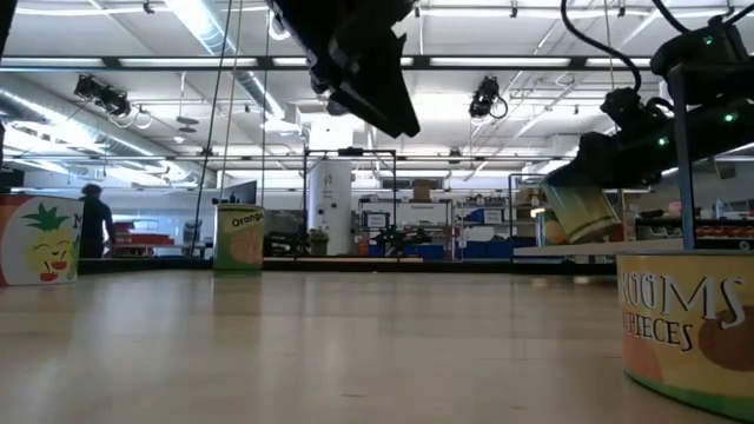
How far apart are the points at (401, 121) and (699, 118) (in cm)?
33.2
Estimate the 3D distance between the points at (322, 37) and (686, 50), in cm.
38.9
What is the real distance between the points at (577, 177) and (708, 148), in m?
0.13
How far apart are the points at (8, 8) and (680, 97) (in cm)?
71.9
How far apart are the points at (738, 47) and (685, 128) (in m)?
0.10
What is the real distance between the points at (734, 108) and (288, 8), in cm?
43.7
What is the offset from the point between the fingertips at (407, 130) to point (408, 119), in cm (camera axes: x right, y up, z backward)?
-0.2, 0.2, 3.3
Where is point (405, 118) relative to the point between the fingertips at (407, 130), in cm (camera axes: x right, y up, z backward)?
-0.4, 0.2, 3.4
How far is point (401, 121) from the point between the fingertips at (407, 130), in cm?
3.6
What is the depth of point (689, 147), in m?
0.41
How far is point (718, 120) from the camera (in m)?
0.39
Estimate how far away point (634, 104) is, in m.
0.45
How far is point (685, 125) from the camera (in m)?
0.41
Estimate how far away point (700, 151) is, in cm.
41.2
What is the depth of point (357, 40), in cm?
24.0
